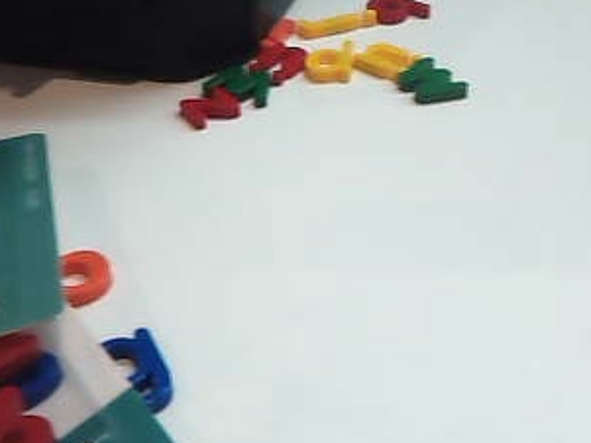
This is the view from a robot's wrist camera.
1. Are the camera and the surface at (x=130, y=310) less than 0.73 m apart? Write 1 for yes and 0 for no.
1
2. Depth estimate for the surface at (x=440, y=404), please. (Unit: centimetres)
26.3
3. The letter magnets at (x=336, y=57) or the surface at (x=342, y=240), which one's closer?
surface at (x=342, y=240)
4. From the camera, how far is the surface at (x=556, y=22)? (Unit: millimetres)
449
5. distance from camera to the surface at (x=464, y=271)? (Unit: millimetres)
307
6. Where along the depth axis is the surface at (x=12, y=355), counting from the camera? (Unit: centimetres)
25.3
